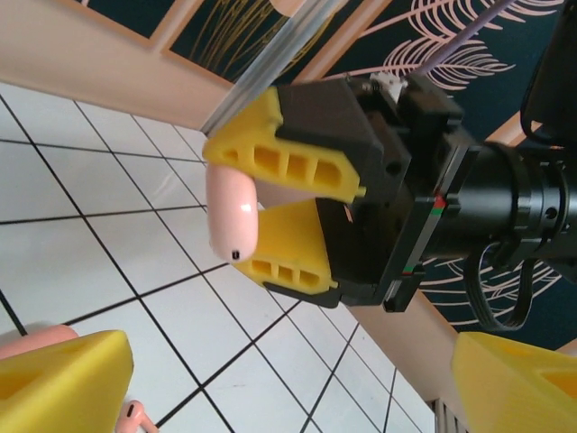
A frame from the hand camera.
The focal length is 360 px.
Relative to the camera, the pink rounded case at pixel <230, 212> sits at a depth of 14 cm.
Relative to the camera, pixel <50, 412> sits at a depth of 7 cm.
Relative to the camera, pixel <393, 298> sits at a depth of 18 cm.
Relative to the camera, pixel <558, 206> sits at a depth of 16 cm.
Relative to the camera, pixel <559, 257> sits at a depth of 17 cm.
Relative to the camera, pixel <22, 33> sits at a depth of 40 cm.
